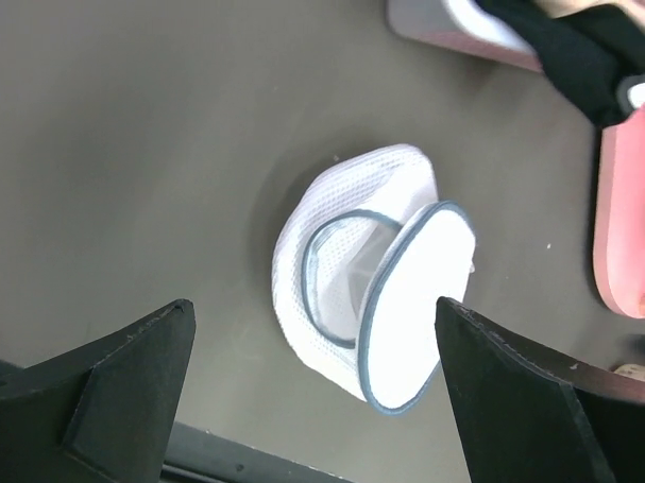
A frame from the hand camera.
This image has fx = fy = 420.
[request] Along the approach axis only, how far from the fingertips to the laundry bag at (370,249) in millimetres? Tell me briefly.
[reply] 98 millimeters or so.
[request] I need to line up with the laundry bag at (370,249). How far sideways in millimetres? Tell me briefly.
[reply] For the laundry bag at (370,249): 38 millimeters right.
